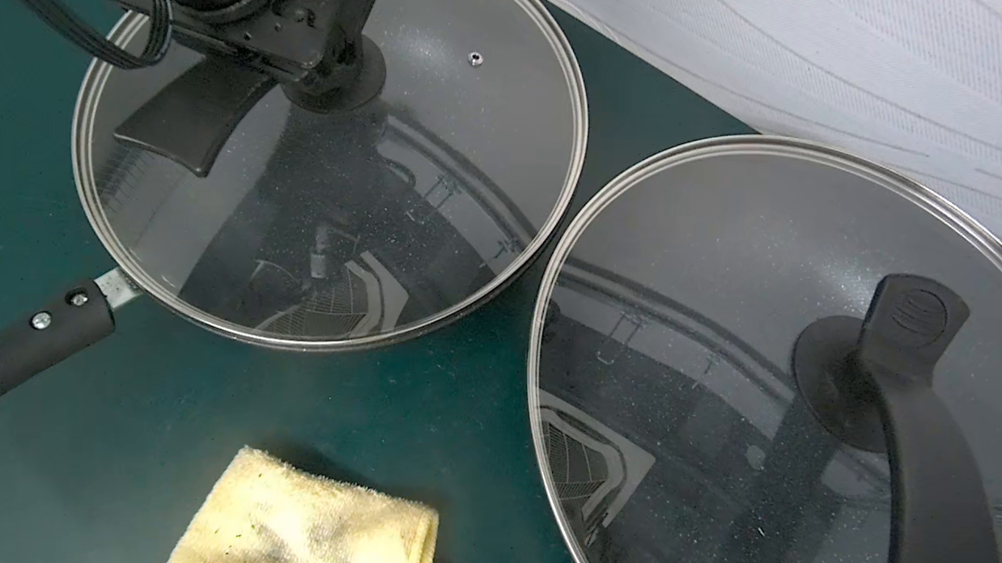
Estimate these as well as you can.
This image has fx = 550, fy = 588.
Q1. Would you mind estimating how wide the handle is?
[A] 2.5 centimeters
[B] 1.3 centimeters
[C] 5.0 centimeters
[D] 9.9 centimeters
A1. [C] 5.0 centimeters

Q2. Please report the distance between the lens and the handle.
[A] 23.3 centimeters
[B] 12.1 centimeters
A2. [A] 23.3 centimeters

